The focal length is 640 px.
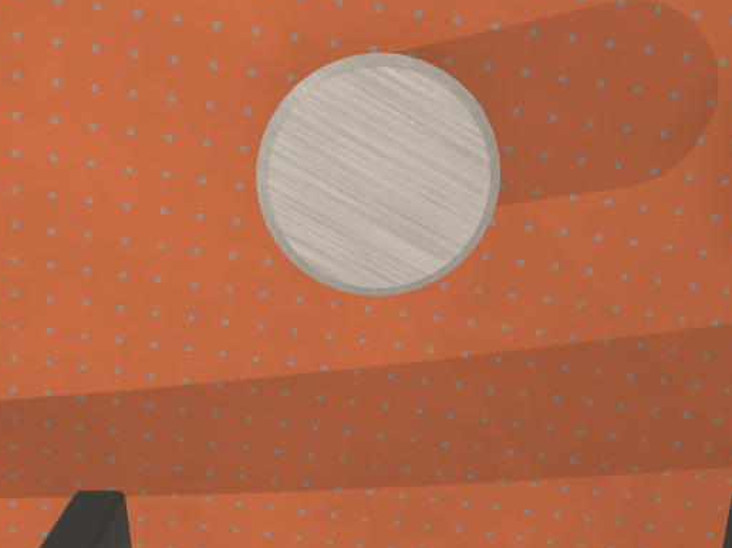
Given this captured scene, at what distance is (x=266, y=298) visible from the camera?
31.6 cm

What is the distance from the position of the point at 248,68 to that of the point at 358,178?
124 millimetres

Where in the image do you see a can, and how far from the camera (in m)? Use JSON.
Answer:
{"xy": [378, 173], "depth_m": 0.190}

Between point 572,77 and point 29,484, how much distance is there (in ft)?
1.13

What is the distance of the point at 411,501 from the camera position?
353mm

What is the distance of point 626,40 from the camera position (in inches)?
11.30

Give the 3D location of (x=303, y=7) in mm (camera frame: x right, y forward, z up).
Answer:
(-27, 277, 116)

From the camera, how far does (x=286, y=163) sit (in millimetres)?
188

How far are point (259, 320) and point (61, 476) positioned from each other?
14.1 cm

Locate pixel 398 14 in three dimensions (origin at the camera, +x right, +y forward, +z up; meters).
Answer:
(0.014, 0.280, 0.114)

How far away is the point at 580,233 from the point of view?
0.31 meters

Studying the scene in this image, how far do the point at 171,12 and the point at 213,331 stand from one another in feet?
0.49

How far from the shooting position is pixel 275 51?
282mm

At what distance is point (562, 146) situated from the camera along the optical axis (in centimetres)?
30.0

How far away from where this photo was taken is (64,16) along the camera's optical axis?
274mm
